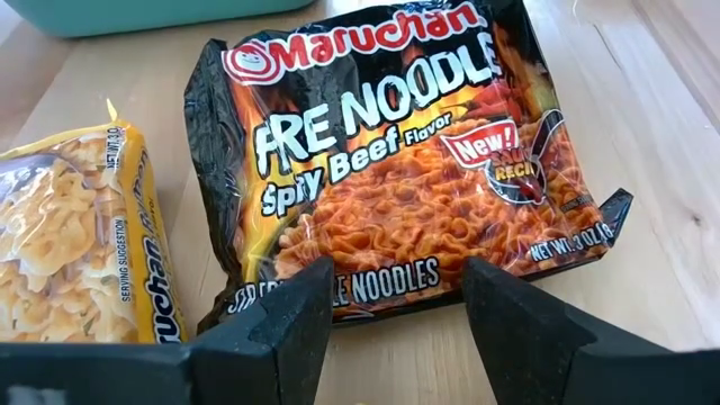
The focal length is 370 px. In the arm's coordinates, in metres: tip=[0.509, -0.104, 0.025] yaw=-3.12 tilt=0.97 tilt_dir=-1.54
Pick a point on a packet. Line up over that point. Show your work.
Packet: pixel (380, 146)
Going straight down, the gripper lands at: (396, 270)
Error right in the image ≈ -0.003 m
Error up in the image ≈ 0.038 m
Image right, in the arm's axes = (cos(yaw), sin(yaw)) = (cos(-3.12), sin(-3.12)) = (-1.000, -0.022)
Image up, in the arm's axes = (-sin(yaw), cos(yaw)) = (0.022, -1.000)
Move = error right · image right + error up · image up = -0.003 · (-1.000, -0.022) + 0.038 · (0.022, -1.000) = (0.004, -0.038) m
New position = tip + move = (0.509, -0.104) + (0.004, -0.038) = (0.513, -0.142) m
Distance to move = √(0.004² + (-0.038)²) = 0.038 m
Lined up before moving (within 0.02 m)? 0.038 ≥ 0.02, so no
